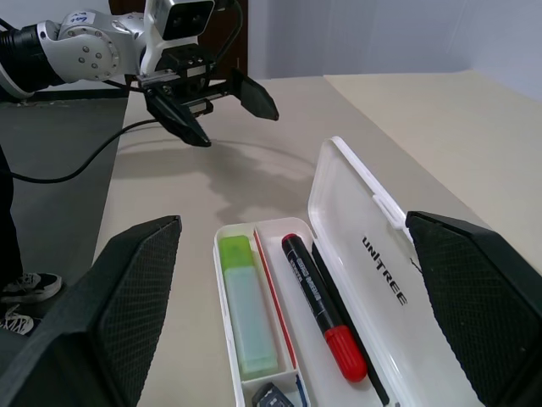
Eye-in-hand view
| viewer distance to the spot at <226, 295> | 0.241 metres. |
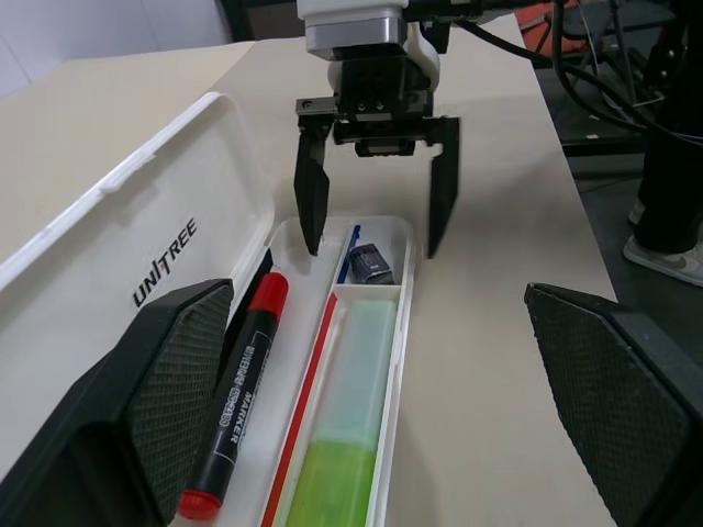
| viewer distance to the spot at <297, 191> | 0.240 metres. |
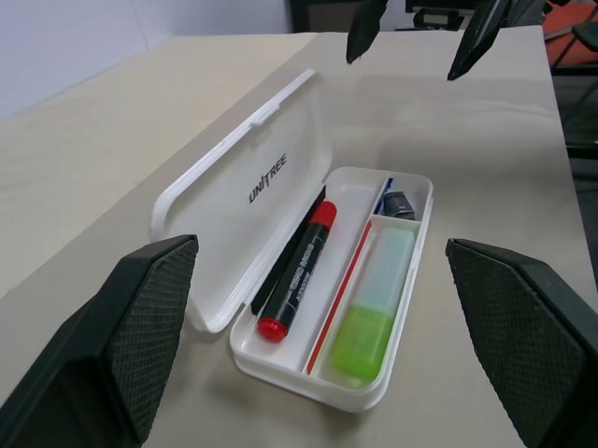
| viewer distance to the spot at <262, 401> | 0.183 metres. |
